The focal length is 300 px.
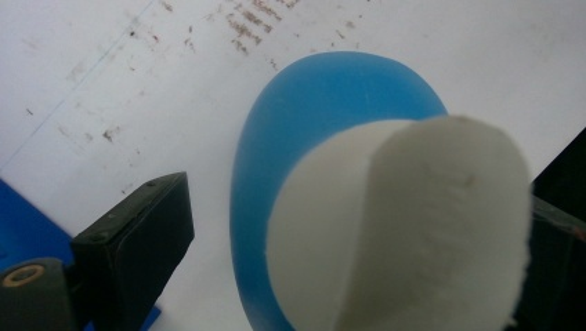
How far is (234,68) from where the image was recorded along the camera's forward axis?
8.58 inches

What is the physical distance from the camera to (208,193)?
0.223m

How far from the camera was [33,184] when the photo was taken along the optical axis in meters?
0.219

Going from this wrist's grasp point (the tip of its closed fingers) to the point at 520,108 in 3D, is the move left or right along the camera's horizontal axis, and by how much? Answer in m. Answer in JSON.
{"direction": "right", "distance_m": 0.164}

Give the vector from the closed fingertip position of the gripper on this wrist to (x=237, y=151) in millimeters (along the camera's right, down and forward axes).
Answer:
(-51, -18, 108)

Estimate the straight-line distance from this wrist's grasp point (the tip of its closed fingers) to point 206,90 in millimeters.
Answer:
142

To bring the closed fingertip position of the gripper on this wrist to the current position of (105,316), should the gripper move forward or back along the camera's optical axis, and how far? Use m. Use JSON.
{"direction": "back", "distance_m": 0.050}

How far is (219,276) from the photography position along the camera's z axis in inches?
8.95

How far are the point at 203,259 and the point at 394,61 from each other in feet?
0.676

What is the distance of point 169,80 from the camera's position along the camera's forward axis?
217mm

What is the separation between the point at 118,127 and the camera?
0.218 m

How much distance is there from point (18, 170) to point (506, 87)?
36.9 centimetres

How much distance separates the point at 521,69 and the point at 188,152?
258 mm

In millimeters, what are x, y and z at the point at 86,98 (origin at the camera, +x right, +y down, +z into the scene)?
(-151, -49, 217)

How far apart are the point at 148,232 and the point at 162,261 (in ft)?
0.039

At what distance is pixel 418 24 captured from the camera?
0.724ft

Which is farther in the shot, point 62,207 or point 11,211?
point 62,207

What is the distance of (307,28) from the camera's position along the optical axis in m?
0.218

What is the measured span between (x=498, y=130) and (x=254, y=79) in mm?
189

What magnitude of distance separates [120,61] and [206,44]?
63mm

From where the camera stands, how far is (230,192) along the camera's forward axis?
22.3cm

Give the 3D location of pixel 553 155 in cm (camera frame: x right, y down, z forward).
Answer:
(20.2, -0.8, 23.2)

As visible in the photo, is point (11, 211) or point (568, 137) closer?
point (11, 211)

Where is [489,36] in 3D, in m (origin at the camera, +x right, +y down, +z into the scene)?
(0.147, -0.097, 0.223)
